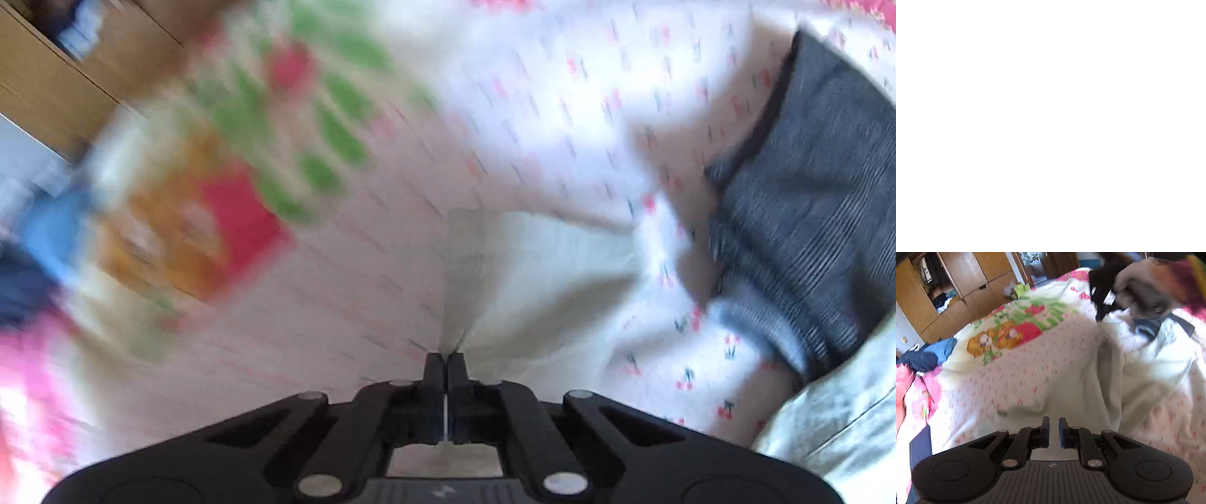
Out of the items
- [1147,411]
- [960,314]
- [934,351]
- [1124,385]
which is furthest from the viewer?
[960,314]

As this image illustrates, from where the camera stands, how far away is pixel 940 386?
471 millimetres

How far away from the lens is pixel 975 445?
0.072 meters

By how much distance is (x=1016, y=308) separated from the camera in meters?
0.792

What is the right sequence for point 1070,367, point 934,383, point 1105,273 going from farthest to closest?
point 934,383, point 1070,367, point 1105,273

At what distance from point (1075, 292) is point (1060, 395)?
0.658 m

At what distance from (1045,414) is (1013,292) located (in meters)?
1.911

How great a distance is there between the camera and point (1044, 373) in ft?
1.122

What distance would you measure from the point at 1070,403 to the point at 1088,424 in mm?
53

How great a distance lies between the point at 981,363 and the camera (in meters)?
0.524

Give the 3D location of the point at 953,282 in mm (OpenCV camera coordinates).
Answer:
(-1253, -1306, 1133)

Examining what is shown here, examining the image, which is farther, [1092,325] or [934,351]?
[934,351]

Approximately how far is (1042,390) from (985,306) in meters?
2.004

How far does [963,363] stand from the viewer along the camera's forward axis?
22.54 inches

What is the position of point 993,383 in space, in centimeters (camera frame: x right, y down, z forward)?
(-16.6, -1.0, 38.4)

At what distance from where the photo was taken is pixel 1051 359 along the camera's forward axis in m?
0.384

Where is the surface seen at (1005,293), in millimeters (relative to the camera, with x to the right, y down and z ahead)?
(-620, -1234, 1568)

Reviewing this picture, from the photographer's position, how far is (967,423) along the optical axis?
331 mm

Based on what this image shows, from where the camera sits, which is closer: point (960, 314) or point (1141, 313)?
point (1141, 313)

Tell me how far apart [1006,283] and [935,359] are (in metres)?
1.656

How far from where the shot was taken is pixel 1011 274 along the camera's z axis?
1.553m

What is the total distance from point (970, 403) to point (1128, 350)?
467mm

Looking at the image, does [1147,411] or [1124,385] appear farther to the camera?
[1124,385]
